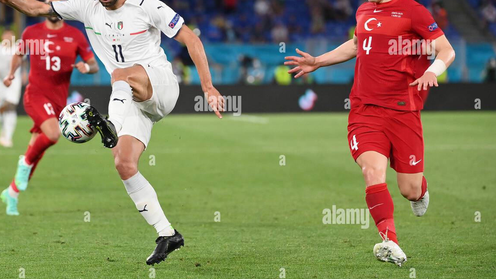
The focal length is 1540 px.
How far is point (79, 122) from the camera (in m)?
10.547
